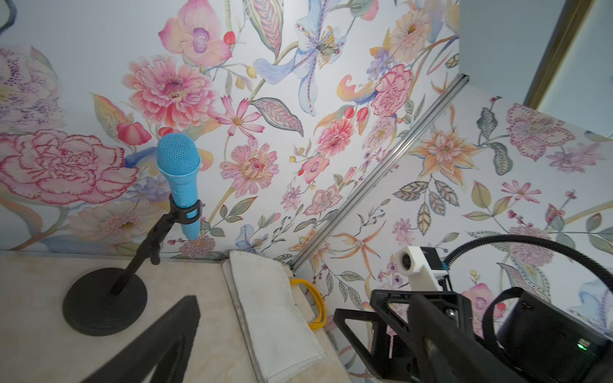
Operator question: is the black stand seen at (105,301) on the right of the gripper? Nope.
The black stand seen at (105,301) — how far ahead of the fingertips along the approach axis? 6.8 inches.
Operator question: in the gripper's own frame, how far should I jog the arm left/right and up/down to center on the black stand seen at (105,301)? Left 12.8 inches, down 8.9 inches.
